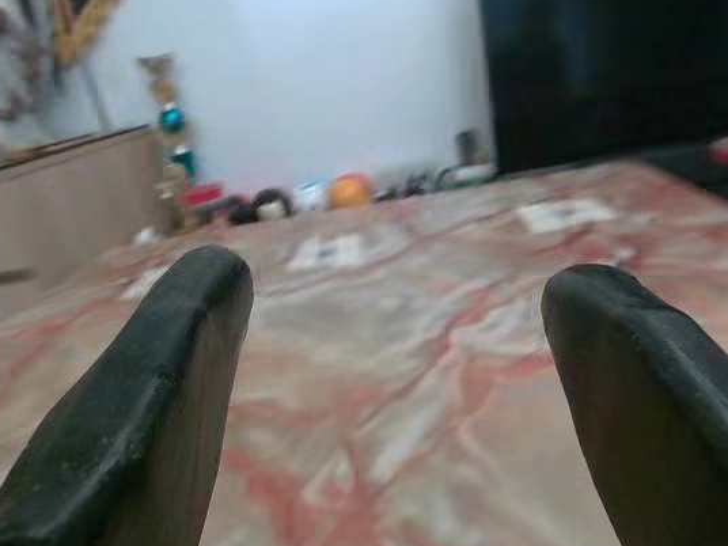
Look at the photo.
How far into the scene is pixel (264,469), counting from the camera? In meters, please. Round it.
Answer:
0.35 m
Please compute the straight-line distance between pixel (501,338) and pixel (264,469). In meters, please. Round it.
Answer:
0.21 m
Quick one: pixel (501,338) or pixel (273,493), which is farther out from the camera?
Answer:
pixel (501,338)
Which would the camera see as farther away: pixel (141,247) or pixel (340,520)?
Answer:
pixel (141,247)
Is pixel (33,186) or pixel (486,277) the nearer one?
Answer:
pixel (486,277)
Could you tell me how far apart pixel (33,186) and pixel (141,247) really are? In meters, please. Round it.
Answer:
0.22 m
